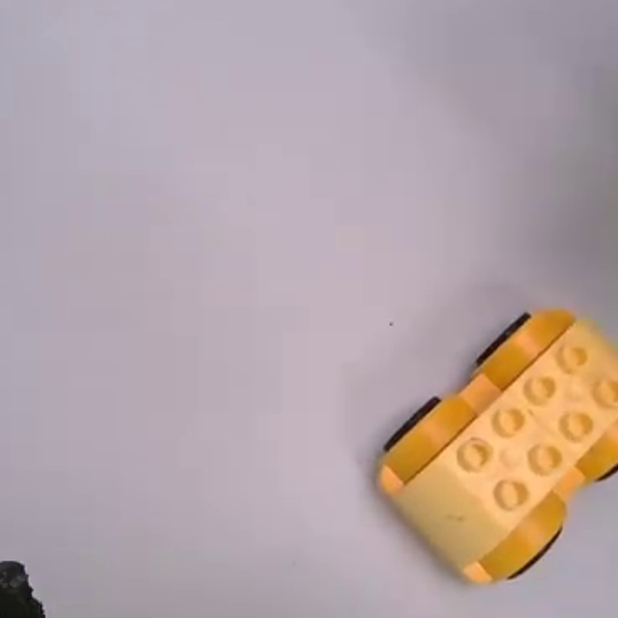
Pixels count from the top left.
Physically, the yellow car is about 89 mm in length.
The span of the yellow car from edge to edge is 50 mm.
